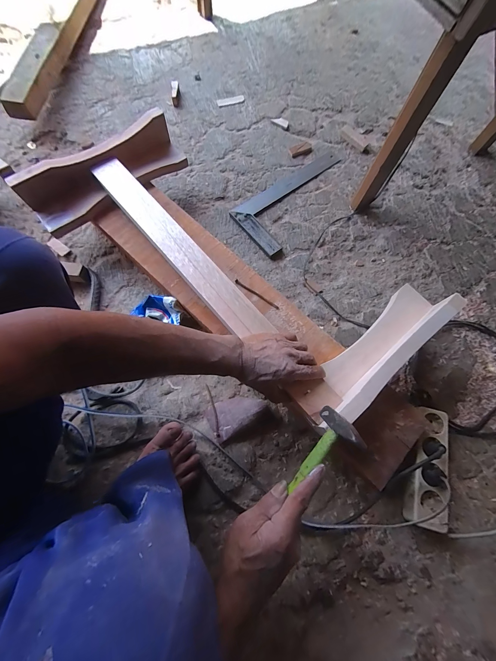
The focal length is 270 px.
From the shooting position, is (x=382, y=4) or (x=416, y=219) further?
(x=382, y=4)

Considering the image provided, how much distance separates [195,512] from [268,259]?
53.1 centimetres

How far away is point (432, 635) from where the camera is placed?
422 mm

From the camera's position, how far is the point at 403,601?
0.440 metres

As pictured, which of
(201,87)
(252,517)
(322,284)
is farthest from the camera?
(201,87)

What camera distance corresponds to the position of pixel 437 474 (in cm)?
45.8

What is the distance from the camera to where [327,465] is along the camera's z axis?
0.507 metres

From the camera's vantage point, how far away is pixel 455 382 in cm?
56.4

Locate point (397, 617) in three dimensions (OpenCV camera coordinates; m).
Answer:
(0.246, 0.474, 0.439)

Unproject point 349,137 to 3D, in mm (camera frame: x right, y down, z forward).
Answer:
(282, -537, 739)

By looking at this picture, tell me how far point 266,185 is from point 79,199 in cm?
42.9

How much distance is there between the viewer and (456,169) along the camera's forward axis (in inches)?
28.63

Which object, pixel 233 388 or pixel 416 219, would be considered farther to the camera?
pixel 416 219

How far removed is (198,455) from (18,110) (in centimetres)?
92.2

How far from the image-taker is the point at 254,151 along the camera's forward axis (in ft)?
2.357

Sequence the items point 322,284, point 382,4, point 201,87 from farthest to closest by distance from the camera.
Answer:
point 382,4, point 201,87, point 322,284

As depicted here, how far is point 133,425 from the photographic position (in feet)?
1.664

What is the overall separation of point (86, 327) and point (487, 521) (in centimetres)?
71.2

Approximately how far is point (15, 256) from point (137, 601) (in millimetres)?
282

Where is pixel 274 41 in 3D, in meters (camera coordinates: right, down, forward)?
(0.086, -0.943, 0.868)

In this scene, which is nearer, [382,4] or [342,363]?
[342,363]

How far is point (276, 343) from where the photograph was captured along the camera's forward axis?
0.411 meters

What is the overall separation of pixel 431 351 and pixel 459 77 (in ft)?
2.919
